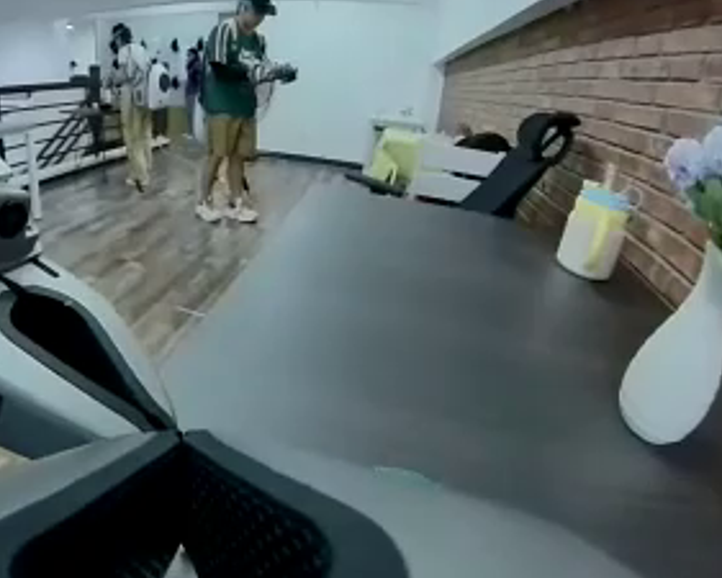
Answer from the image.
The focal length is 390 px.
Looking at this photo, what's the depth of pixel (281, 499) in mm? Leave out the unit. 76
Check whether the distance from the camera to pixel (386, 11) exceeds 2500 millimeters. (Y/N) Y.
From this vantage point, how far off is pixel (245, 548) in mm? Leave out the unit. 83
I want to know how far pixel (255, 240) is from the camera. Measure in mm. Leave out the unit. 2604
